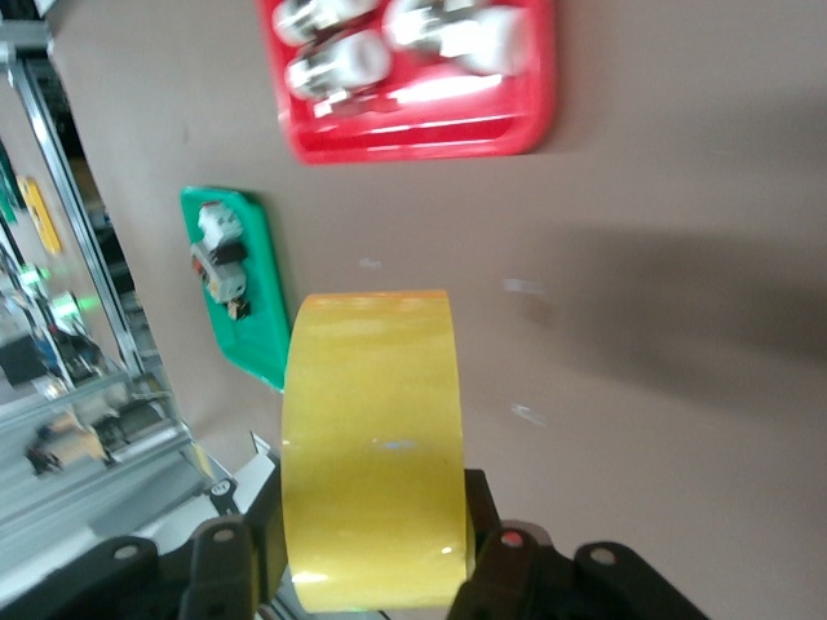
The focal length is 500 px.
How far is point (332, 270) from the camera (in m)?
0.647
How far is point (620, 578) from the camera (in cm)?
9.9
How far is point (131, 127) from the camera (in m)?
1.014
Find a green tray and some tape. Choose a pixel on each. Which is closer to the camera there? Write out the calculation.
Green tray: pixel (253, 342), depth ≈ 92.1 cm
Tape: pixel (371, 420), depth ≈ 14.8 cm
Comparison: 14.8 < 92.1
Answer: tape
